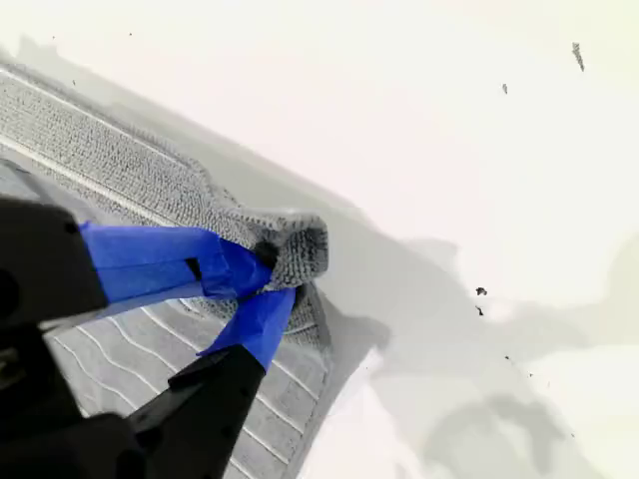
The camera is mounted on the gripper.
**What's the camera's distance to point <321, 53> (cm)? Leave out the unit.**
19.8

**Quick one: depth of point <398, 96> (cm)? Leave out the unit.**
18.5

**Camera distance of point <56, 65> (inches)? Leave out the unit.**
11.2

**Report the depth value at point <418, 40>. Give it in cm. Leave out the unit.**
17.8

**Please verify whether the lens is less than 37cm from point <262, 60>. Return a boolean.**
True

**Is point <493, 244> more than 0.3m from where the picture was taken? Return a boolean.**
False

